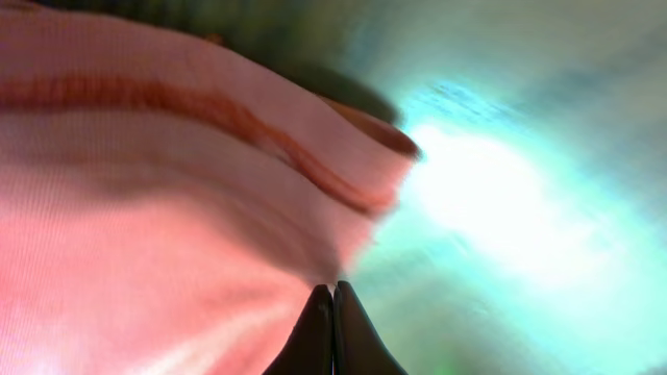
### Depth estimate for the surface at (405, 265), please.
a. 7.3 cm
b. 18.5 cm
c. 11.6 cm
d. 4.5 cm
c

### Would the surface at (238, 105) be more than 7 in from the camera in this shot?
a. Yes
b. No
b

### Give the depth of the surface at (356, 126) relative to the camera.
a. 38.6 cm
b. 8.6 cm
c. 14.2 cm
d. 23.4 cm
b

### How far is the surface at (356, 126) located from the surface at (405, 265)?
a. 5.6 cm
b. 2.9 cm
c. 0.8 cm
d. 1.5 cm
a

